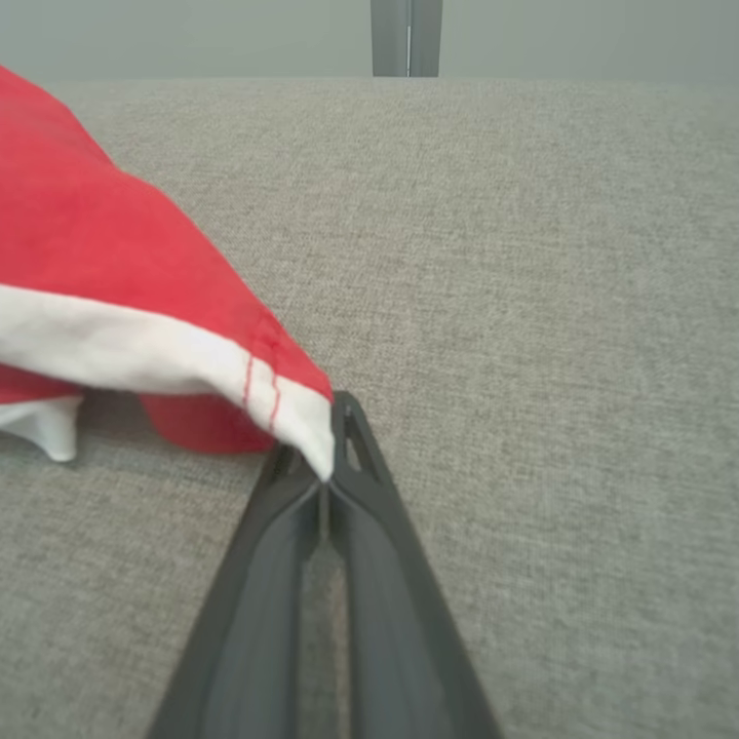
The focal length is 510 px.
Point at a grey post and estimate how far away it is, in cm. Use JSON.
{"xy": [404, 36], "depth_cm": 49.2}
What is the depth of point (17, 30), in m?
0.60
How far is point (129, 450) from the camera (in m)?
0.11
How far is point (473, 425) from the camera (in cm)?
10.4
